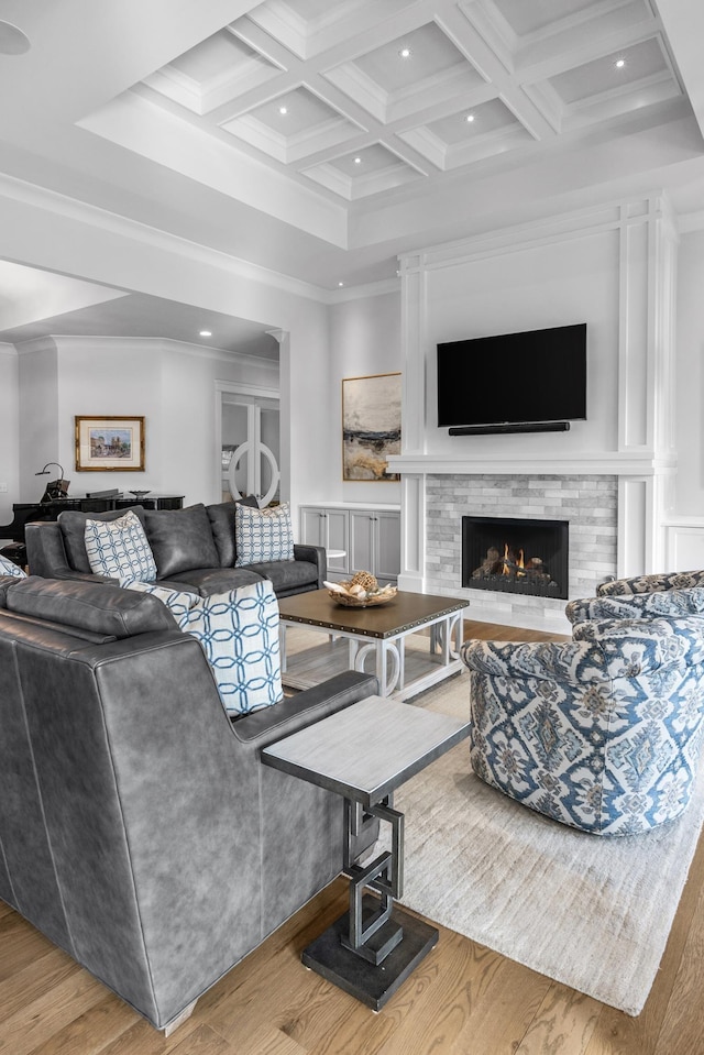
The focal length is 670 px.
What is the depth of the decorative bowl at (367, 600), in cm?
364.1
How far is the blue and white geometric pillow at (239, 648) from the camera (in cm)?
172.9
